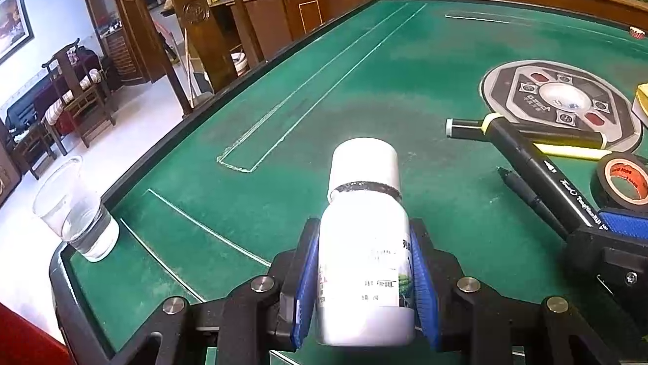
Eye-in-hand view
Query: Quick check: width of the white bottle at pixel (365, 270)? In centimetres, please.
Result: 3.1 cm
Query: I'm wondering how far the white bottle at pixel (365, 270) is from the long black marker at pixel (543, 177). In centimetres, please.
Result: 9.4 cm
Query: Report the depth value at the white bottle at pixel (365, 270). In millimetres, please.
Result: 86 mm
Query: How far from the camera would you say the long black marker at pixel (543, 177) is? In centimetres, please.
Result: 12.2 cm
